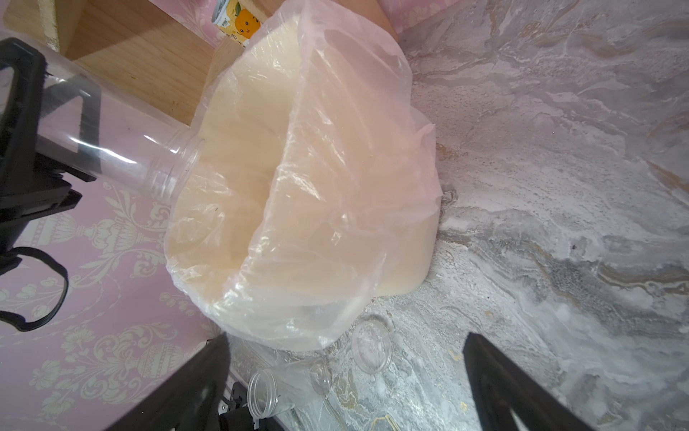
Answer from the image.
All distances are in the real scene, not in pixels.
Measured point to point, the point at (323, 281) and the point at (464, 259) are 232 millimeters apart.
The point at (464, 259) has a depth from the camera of 309 millimeters.
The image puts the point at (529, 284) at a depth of 260 millimeters.
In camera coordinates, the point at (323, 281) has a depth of 148 millimeters.
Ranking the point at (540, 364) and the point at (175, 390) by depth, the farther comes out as the point at (540, 364).
